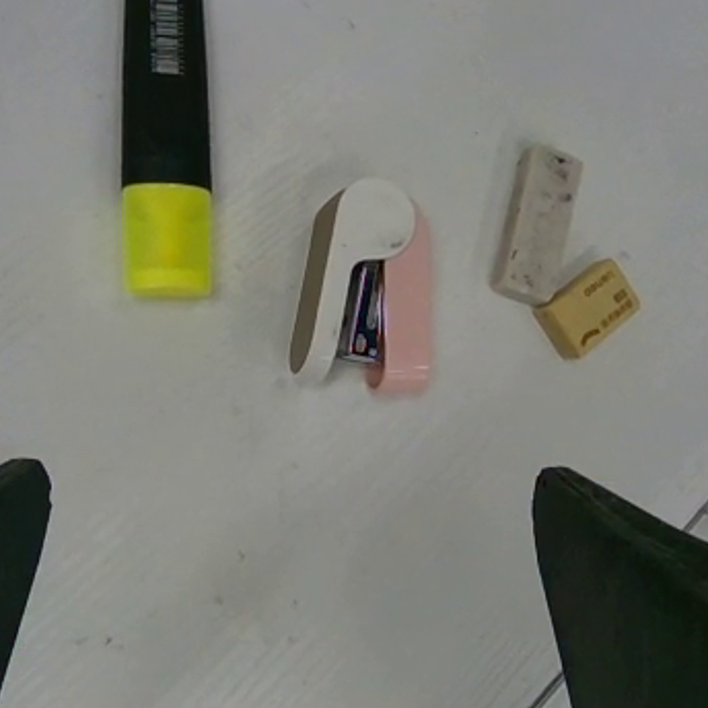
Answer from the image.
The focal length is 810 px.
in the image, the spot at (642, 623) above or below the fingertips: below
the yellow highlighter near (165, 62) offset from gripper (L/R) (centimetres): left 4.1
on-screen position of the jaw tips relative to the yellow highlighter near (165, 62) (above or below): below
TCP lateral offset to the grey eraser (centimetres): right 7.9
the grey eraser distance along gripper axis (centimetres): 13.0
